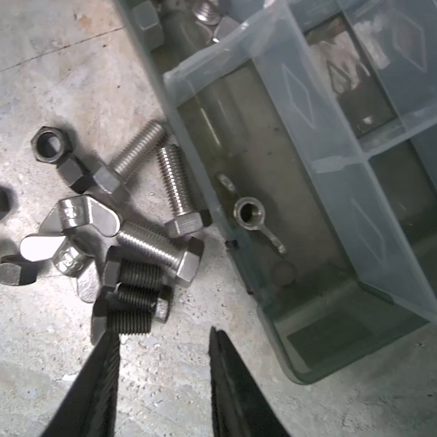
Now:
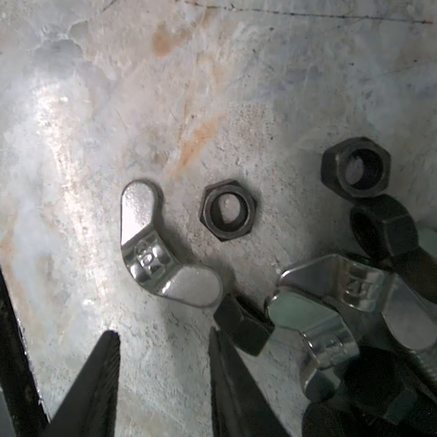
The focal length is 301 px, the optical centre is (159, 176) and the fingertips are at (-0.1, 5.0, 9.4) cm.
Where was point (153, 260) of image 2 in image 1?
out of view
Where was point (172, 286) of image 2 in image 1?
out of view
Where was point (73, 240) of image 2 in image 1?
out of view
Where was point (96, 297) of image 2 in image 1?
out of view
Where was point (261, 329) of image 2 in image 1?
[12, 266]
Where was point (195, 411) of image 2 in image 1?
[25, 349]
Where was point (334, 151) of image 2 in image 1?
[34, 141]
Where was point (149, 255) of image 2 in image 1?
out of view
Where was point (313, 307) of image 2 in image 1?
[52, 239]
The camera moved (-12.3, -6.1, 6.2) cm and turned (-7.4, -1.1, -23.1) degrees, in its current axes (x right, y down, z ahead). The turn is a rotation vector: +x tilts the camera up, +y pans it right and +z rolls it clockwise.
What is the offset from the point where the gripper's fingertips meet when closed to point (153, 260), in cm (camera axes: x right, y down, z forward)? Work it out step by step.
In image 1: out of view, so can't triangulate
Depth by eye ~ 11.5 cm
Right of the camera ~ -0.2 cm
Down from the camera ~ 3.0 cm
From the fingertips = (right, down, depth) - fingertips = (-0.2, 3.0, 11.5) - (-0.1, 5.0, 9.4) = (-0.1, -2.0, 2.1) cm
Between the fingers? no
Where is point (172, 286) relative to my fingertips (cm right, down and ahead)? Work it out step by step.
In image 1: out of view, so can't triangulate
Depth by eye ~ 11.5 cm
Right of the camera ~ 0.5 cm
Down from the camera ~ 4.0 cm
From the fingertips = (right, down, depth) - fingertips = (0.5, 4.0, 11.5) - (-0.1, 5.0, 9.4) = (0.6, -1.0, 2.1) cm
Between the fingers? no
